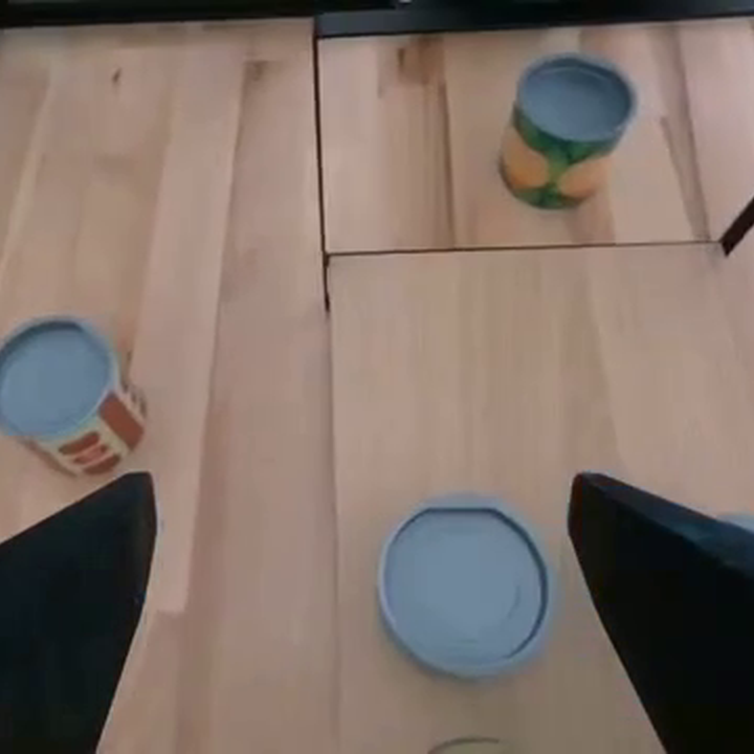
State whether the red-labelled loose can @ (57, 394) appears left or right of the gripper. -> Hmm, left.
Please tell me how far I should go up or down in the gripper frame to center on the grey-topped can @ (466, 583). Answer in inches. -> It's 4.1 in down in the gripper's frame.
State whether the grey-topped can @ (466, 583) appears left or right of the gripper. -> Hmm, right.
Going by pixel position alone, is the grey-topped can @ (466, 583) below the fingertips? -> Yes.
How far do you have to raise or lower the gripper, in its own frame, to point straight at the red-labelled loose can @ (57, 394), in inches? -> The gripper should go 2.4 in down.
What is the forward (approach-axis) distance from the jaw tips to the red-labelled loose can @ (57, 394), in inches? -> Estimated 7.7 in.
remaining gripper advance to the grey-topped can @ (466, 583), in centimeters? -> 11.7 cm or so.
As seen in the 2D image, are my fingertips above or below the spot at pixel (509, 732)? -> In the 2D image, the fingertips are above the spot at pixel (509, 732).
